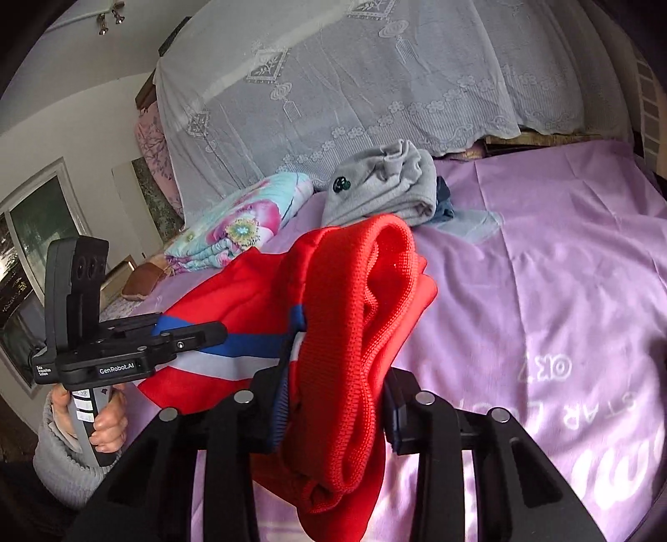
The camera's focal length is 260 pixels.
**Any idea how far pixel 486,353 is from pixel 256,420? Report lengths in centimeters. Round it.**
21

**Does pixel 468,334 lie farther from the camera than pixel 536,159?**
no

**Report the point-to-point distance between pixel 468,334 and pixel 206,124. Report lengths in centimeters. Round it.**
122

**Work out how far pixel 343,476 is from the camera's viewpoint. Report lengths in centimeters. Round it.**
7

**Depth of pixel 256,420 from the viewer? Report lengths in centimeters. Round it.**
7

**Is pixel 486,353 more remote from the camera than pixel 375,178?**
no

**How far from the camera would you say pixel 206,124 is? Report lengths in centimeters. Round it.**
87

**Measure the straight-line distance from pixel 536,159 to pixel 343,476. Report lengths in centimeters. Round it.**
69

